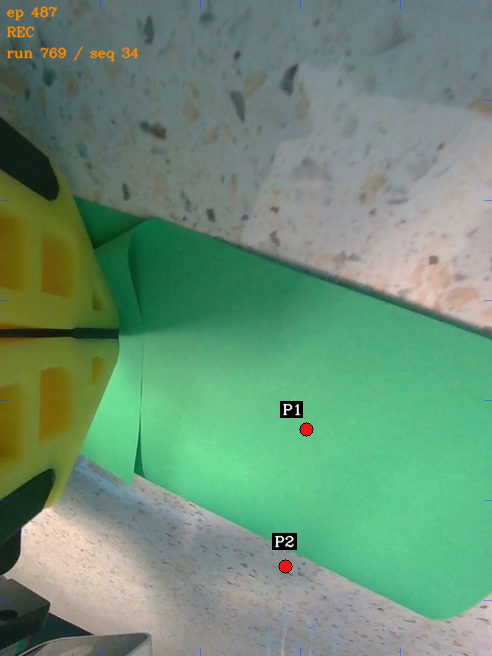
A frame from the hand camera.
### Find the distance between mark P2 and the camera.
Approx. 15.3 cm.

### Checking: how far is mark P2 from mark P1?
Approx. 9.2 cm.

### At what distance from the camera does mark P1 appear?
Approx. 9.1 cm.

